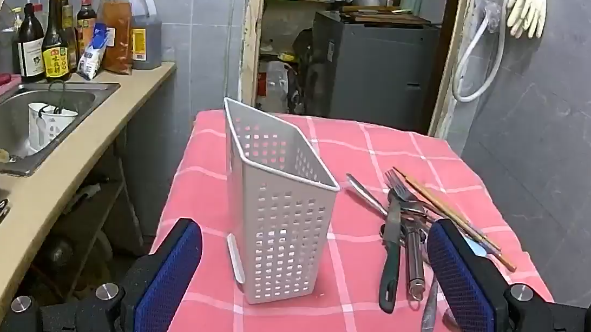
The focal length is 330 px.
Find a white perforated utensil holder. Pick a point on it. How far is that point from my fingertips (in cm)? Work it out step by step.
Where the fingertips would meet: pixel (311, 220), depth ≈ 13.1 cm
White perforated utensil holder: pixel (280, 218), depth ≈ 23.7 cm
Ahead = object depth - fingertip depth = 23.7 - 13.1 = 10.6 cm
Right of the fingertips ≈ -2.3 cm
Down from the fingertips ≈ 2.7 cm
Total distance = √(ahead² + right² + down²) = √(10.6² + (-2.3)² + 2.7²) = 11.2 cm
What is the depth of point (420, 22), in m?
1.38
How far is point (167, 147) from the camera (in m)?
1.04
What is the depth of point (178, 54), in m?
0.92
